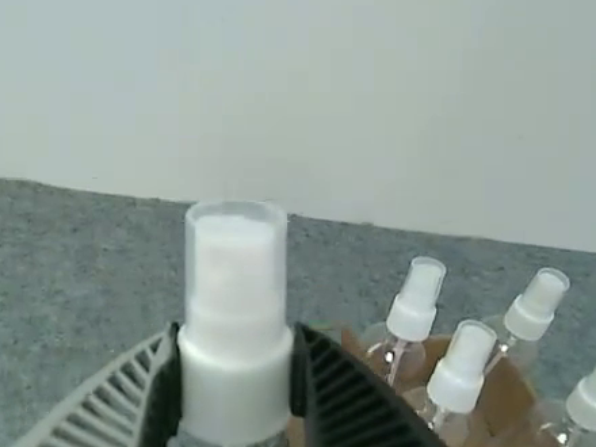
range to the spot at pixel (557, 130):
52.4cm
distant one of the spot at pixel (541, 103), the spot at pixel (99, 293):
The spot at pixel (541, 103)
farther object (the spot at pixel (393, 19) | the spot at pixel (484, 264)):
The spot at pixel (484, 264)
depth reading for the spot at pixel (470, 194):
55.4cm
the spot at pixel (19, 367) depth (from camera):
33.2cm
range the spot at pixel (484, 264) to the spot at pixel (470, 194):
6.3cm
